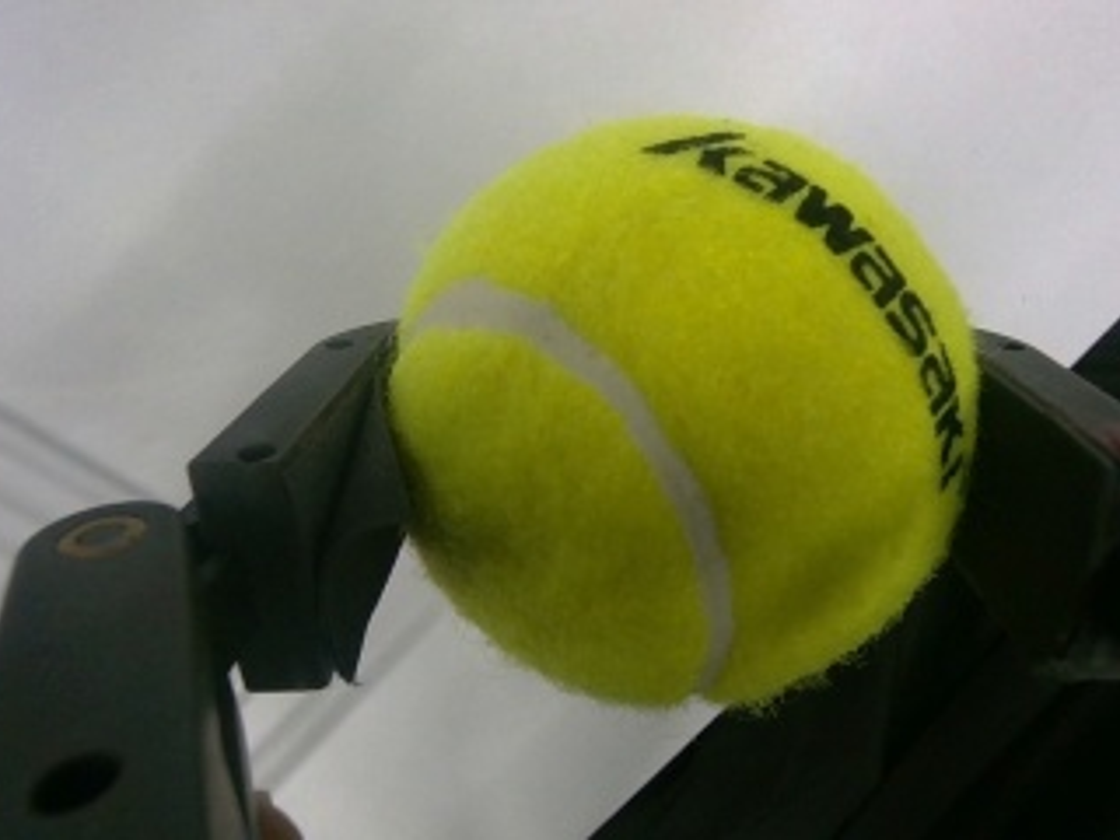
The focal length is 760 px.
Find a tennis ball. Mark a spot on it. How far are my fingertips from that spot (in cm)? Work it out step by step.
Where the fingertips would meet: at (667, 387), depth ≈ 10.8 cm
Tennis ball: at (680, 386), depth ≈ 7.9 cm
Ahead = object depth - fingertip depth = 7.9 - 10.8 = -2.9 cm
Right of the fingertips ≈ 0.0 cm
Down from the fingertips ≈ 0.1 cm
Distance = sqrt(ahead^2 + right^2 + down^2) = sqrt((-2.9)^2 + 0.0^2 + 0.1^2) = 2.9 cm
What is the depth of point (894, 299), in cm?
8.1
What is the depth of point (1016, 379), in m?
0.091
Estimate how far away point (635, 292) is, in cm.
7.9
